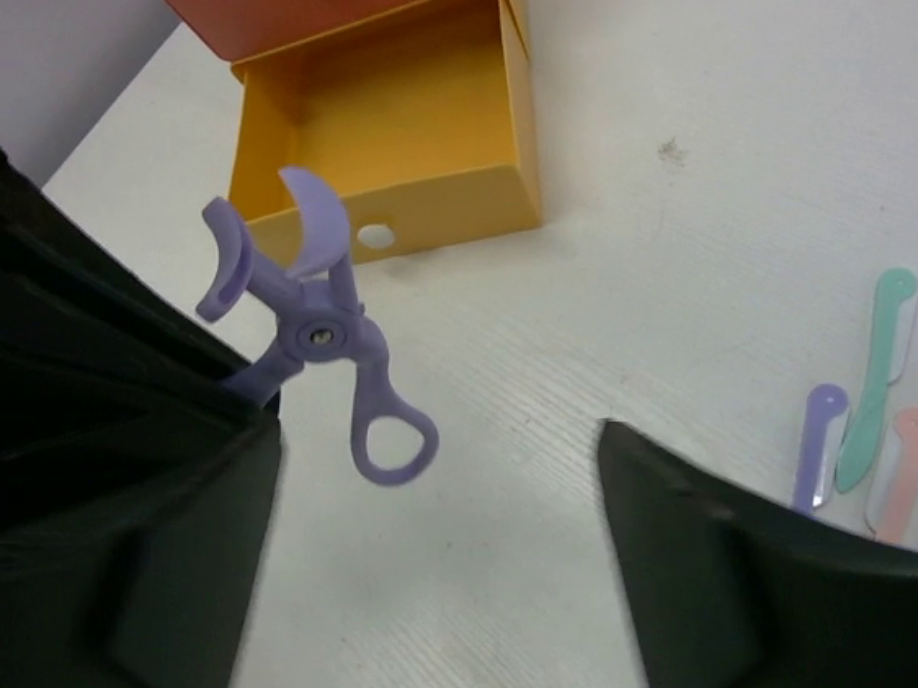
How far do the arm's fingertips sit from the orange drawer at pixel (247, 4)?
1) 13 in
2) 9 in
1
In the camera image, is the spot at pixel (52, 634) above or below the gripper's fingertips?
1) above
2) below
2
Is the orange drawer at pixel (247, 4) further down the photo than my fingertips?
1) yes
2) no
2
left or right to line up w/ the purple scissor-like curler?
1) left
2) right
1
